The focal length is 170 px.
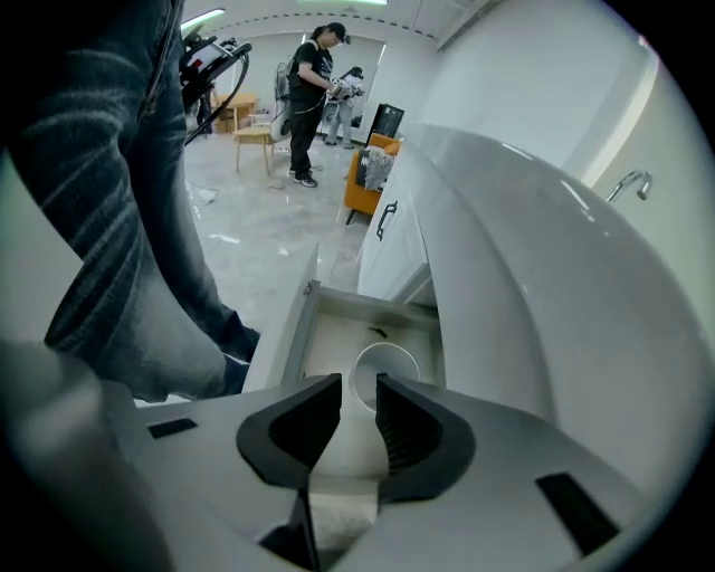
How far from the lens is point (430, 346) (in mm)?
286

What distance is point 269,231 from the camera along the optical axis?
1048 mm

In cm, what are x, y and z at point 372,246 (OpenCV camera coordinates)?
(5.7, -18.2, 64.9)

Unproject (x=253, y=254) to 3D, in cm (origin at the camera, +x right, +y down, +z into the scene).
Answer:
(-65.0, -23.5, 92.0)

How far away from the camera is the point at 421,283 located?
0.782 feet

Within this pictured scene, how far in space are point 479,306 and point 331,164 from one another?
263.2 centimetres

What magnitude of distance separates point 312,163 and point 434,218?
2.441 metres

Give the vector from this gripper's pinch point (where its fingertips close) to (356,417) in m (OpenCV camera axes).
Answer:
(0.005, 0.127, 0.101)

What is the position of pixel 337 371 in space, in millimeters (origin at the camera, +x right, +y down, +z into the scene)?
(-30, 118, 234)

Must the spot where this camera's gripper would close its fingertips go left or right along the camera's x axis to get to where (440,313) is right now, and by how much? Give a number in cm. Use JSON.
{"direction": "right", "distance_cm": 8.8}

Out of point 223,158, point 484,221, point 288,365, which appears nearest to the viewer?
point 484,221

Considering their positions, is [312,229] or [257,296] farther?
[312,229]

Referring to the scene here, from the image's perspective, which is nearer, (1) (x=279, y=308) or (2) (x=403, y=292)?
(1) (x=279, y=308)

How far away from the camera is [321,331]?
25.8 centimetres

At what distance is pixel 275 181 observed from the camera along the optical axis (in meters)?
1.426

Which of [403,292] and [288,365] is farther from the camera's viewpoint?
[403,292]

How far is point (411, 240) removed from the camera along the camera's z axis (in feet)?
0.903

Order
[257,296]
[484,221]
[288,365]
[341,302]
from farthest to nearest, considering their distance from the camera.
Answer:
[257,296] > [341,302] > [288,365] > [484,221]

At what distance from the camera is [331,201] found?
4.654ft

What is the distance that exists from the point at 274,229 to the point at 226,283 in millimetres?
505

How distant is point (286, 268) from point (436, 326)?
2.878 feet

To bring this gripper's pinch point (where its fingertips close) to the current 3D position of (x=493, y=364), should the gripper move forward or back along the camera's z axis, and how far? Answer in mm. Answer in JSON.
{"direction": "back", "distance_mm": 26}

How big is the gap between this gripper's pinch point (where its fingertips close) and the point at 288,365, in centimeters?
8.2

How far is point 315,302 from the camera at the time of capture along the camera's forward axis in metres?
0.200

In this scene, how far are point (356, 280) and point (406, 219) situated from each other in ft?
2.248

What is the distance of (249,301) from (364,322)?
74.8 centimetres

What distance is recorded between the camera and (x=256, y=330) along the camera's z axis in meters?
0.705
